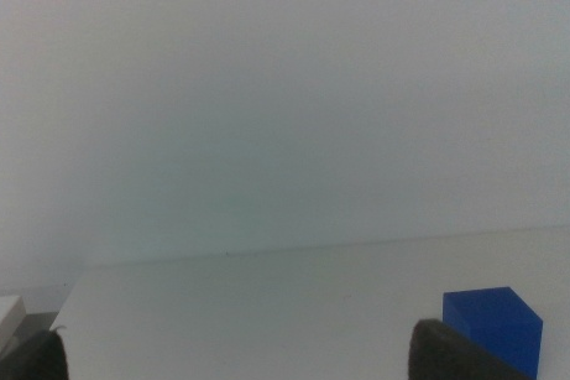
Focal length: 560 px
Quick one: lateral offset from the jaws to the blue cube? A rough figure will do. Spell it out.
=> Right: eighteen centimetres.
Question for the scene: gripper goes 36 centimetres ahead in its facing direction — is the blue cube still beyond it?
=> No.
